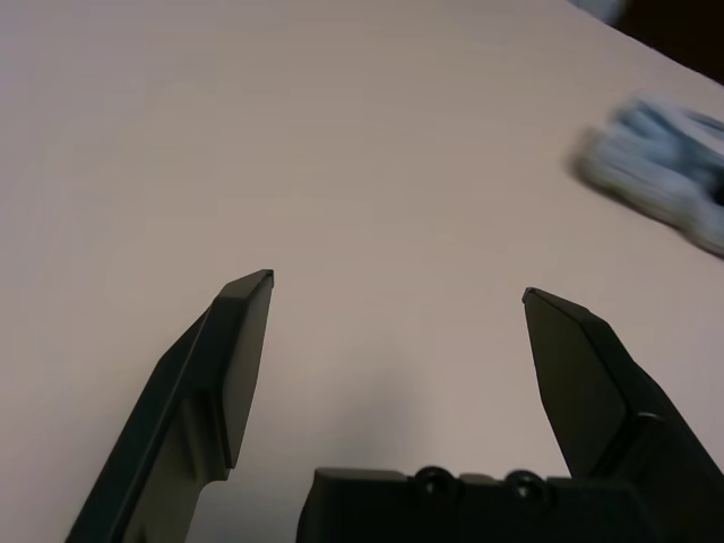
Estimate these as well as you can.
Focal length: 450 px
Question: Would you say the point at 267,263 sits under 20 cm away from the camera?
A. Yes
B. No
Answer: B. No

